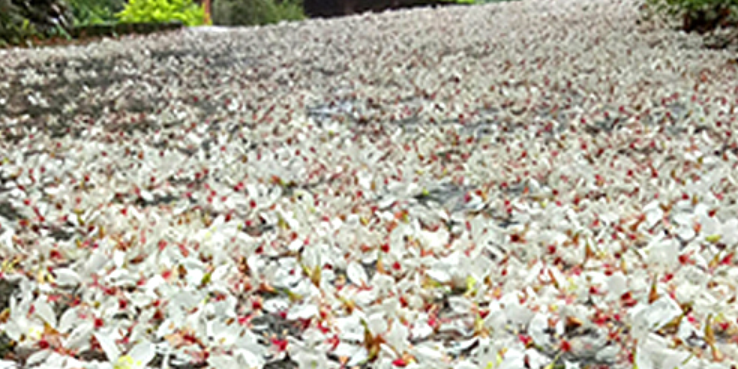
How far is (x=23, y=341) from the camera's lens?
3.95ft

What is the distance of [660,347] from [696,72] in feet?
9.88

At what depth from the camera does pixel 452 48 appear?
548 cm

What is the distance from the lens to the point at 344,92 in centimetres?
404

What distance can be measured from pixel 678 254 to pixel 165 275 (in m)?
0.89

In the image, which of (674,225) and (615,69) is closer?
(674,225)

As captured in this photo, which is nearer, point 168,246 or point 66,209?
point 168,246

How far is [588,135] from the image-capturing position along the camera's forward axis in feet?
9.11

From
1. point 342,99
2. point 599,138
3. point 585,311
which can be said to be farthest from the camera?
point 342,99

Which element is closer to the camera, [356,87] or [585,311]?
[585,311]

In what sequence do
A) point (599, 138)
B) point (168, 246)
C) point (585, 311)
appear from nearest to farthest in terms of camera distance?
1. point (585, 311)
2. point (168, 246)
3. point (599, 138)

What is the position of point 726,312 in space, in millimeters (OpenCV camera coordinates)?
(516, 184, 1220)

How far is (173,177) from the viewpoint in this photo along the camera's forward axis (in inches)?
91.9

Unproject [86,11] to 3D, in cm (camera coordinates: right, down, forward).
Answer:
(-526, -323, 1548)

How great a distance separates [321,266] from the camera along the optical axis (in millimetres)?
1507

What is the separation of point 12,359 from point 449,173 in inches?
55.3

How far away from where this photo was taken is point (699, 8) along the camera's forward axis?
494cm

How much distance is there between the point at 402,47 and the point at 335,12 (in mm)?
14061

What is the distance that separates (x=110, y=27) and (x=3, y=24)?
1364mm

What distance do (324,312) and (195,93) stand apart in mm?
3014

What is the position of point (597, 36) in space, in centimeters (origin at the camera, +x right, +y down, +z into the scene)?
(146, -94, 527)

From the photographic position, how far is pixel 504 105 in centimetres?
352

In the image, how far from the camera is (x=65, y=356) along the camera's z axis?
1.14 meters
